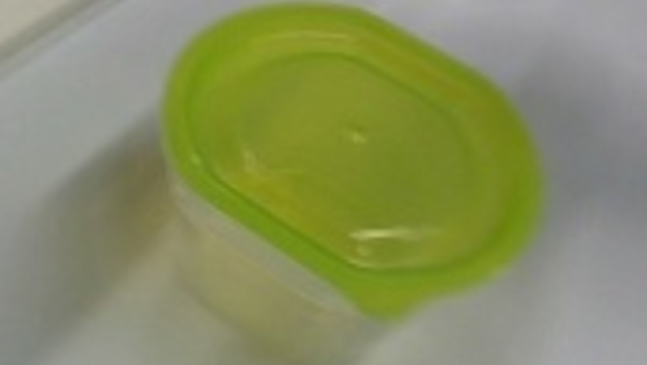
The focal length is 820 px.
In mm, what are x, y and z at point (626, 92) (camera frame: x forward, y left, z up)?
(387, -139, 43)

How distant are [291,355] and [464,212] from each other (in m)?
0.066

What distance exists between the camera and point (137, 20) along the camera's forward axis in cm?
31.8

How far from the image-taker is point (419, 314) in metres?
0.266

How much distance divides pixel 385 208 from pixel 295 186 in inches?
0.93

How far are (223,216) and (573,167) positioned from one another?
0.195 metres

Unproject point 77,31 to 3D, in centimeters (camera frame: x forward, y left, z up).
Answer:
(30.4, 9.5, 5.8)

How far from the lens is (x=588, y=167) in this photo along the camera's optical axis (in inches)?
13.40

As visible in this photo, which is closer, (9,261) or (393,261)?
(393,261)

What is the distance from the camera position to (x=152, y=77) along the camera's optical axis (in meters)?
0.300

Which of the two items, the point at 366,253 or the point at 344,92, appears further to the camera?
the point at 344,92

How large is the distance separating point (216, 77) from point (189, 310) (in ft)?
0.226

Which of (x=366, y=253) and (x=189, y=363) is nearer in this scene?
(x=366, y=253)

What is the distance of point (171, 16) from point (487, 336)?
17.2cm

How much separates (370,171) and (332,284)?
0.047m

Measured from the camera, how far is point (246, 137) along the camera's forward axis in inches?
8.41

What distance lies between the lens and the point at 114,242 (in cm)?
24.8

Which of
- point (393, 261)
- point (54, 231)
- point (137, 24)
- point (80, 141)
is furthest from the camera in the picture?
point (137, 24)

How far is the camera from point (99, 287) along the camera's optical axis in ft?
0.774

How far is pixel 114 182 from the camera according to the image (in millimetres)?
262

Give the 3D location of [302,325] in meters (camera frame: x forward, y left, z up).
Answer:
(0.249, 0.007, -0.042)

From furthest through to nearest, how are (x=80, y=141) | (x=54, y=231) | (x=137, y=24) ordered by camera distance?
(x=137, y=24), (x=80, y=141), (x=54, y=231)

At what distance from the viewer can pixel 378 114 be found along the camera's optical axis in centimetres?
23.5
